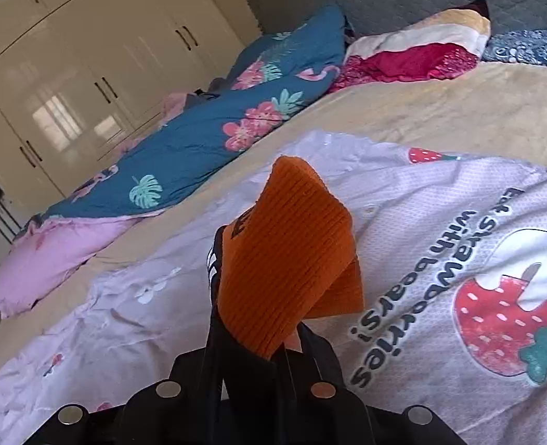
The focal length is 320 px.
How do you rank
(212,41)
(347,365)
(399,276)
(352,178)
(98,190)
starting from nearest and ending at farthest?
1. (347,365)
2. (399,276)
3. (352,178)
4. (98,190)
5. (212,41)

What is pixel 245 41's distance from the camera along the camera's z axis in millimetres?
2503

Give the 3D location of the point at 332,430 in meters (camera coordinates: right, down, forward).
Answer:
(0.014, 0.046, 0.059)

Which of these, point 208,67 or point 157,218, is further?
point 208,67

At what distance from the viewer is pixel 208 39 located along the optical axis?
238.5cm

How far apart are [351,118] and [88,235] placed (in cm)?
89.4

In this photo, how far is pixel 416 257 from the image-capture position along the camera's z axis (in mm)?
290

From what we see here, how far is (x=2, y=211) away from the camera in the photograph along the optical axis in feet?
7.760

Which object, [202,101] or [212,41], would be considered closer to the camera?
[202,101]

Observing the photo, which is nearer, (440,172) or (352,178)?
(440,172)

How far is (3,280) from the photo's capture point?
0.925 meters

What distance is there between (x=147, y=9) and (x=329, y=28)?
186.2 centimetres

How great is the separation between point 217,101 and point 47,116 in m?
1.958

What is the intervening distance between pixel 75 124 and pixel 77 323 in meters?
2.152

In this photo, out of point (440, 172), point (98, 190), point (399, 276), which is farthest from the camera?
point (98, 190)

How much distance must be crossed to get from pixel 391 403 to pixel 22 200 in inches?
110.58

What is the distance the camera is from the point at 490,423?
0.141m

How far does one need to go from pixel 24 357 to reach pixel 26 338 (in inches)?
11.20

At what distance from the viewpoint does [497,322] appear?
0.642ft

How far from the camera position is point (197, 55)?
2391mm

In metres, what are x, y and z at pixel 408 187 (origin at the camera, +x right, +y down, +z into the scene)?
(0.167, -0.045, 0.367)

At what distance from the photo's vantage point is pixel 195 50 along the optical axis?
93.27 inches

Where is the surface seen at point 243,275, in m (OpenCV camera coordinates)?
(-0.008, 0.014, 0.087)
